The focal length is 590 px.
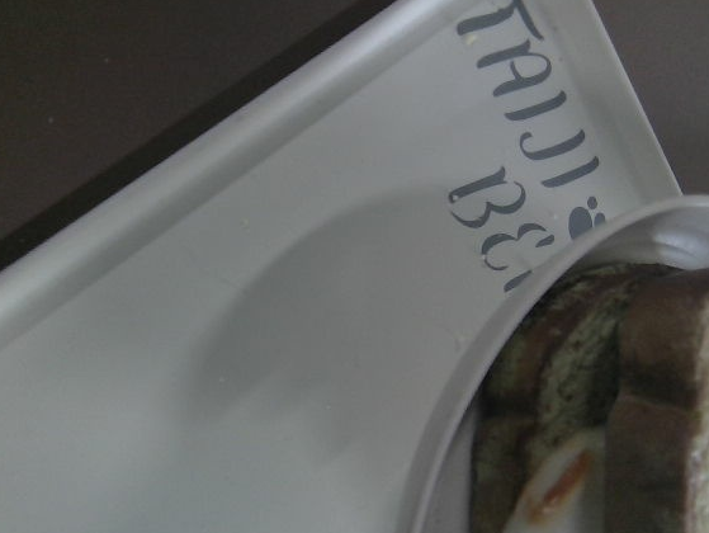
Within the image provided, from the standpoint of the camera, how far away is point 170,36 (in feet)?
0.529

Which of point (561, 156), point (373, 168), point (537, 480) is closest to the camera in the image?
point (537, 480)

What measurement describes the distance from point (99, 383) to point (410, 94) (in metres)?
0.128

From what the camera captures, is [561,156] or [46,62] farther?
[561,156]

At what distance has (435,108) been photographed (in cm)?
19.7

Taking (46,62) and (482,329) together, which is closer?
(46,62)

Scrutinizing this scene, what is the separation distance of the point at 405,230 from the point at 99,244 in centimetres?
9.2

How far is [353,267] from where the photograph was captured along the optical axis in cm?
18.5

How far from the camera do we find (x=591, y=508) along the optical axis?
0.143m

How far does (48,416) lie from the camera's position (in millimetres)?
151

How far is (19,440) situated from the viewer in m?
0.148

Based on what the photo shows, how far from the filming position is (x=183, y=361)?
16.5 cm

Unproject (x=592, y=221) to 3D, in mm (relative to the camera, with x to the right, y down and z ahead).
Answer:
(92, -17, 229)

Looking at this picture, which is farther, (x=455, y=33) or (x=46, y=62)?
(x=455, y=33)

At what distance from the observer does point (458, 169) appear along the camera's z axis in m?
0.201

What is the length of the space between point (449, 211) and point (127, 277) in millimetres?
104

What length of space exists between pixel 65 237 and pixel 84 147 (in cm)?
2.4

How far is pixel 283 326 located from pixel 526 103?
120 millimetres

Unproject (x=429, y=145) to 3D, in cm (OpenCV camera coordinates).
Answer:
(2.5, -4.0, 19.6)

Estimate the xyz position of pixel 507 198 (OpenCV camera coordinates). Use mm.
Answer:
(55, -24, 211)

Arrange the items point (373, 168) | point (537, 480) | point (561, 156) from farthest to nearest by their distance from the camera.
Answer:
point (561, 156) > point (373, 168) > point (537, 480)

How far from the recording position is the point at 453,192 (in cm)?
20.0
